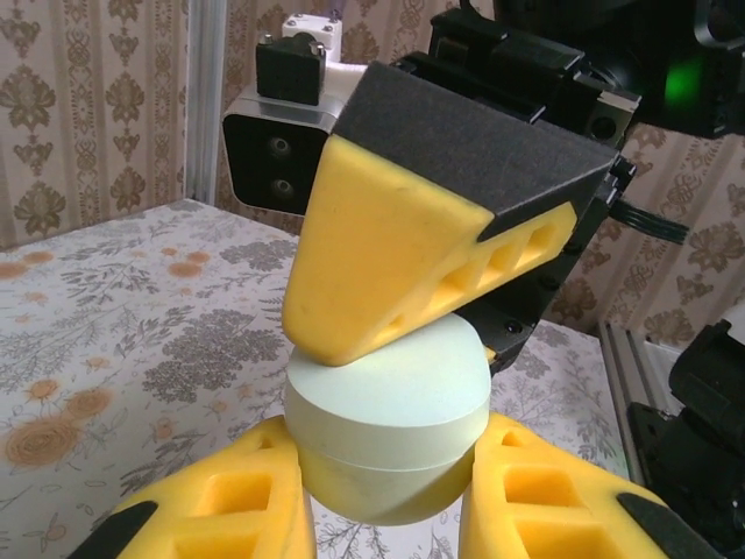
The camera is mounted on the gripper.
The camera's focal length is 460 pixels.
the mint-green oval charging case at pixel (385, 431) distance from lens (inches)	2.7
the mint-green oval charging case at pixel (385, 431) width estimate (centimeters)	3.3
